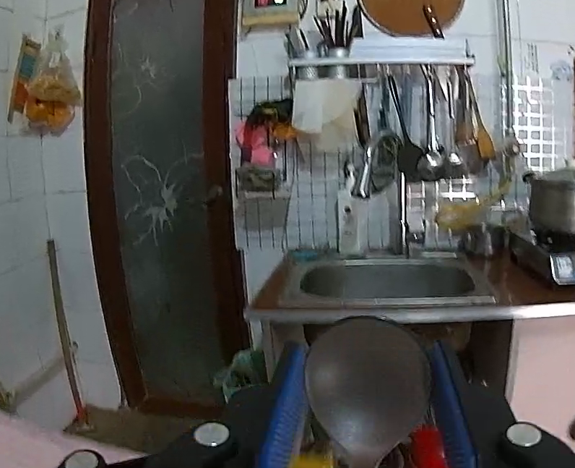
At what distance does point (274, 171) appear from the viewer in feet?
4.568

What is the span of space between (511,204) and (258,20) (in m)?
1.070

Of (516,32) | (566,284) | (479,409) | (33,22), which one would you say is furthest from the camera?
(33,22)

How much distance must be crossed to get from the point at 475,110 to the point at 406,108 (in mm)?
233

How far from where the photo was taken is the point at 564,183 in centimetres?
98.9

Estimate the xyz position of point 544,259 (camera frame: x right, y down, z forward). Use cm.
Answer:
(63.8, 6.4, 98.1)

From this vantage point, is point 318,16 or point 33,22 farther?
point 33,22

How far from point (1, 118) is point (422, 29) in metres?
1.579

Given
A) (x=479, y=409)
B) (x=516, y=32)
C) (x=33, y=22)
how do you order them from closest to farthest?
(x=479, y=409) < (x=516, y=32) < (x=33, y=22)

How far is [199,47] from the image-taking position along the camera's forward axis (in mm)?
1501

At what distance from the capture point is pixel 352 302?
99.6cm

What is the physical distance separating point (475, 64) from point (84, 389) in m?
2.109

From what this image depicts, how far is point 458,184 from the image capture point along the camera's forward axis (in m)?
1.379

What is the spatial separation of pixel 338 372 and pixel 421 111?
1.344 m

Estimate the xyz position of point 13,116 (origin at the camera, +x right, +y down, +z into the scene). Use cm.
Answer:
(-110.7, -44.9, 148.0)

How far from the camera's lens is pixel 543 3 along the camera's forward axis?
1230 mm

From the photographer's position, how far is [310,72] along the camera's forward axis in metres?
1.354

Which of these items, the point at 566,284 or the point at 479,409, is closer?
the point at 479,409

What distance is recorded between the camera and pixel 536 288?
97.9cm

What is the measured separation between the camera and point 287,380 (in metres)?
0.104

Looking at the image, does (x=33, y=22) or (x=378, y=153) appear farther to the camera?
(x=33, y=22)

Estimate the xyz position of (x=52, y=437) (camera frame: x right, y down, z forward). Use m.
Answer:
(-0.337, 0.273, 0.508)

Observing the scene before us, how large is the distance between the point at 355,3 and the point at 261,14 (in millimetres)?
323
